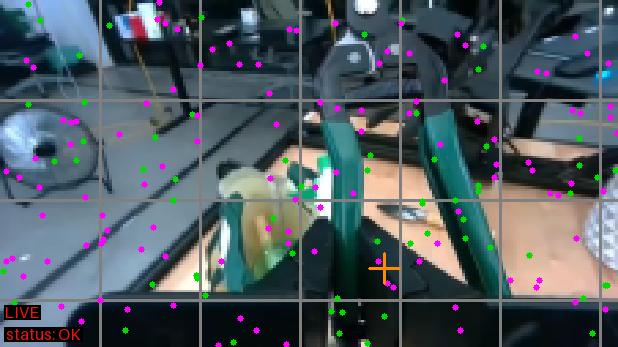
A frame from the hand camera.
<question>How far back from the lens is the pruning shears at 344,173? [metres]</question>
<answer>Around 0.10m.</answer>
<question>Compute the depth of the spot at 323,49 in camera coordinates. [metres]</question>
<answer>Around 2.08m.</answer>
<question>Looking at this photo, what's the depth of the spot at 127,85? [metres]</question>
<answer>Close to 3.79m.</answer>
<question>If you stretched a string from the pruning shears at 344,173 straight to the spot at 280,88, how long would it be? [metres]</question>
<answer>About 3.34m, straight-line.</answer>
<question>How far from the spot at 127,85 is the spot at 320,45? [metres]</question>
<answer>Close to 2.92m.</answer>
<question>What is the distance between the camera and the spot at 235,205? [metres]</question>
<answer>0.34m.</answer>
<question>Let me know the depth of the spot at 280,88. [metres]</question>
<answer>3.29m from the camera.</answer>
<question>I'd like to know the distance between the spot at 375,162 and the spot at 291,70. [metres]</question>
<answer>Best guess: 2.83m.</answer>
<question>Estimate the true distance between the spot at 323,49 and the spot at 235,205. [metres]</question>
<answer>I get 1.96m.</answer>
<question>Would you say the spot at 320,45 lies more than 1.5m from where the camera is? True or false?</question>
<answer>true</answer>
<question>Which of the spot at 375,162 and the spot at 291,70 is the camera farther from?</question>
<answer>Probably the spot at 291,70.</answer>
